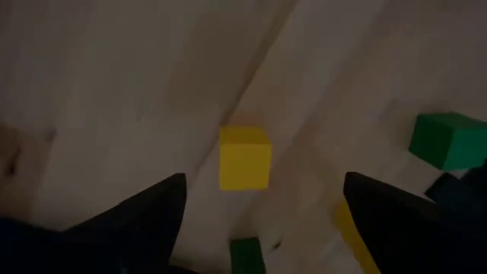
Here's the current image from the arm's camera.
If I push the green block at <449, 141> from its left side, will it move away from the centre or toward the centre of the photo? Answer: away from the centre
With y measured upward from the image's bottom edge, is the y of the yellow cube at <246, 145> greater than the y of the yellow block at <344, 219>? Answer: yes
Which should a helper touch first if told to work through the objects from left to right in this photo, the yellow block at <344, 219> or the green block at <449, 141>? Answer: the yellow block
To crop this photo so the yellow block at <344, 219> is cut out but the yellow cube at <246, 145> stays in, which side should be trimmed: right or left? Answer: right
